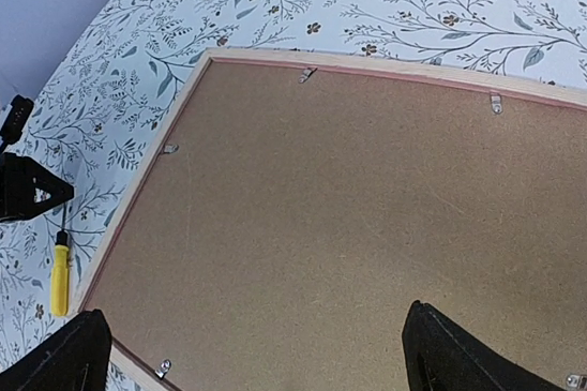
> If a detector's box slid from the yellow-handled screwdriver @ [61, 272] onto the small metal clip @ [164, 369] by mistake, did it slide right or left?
right
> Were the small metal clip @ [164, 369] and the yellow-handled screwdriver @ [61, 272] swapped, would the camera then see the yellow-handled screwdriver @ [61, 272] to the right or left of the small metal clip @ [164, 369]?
right
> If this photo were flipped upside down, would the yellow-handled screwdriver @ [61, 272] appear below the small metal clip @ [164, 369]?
yes
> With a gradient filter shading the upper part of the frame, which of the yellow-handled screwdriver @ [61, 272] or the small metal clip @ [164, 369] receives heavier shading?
the yellow-handled screwdriver
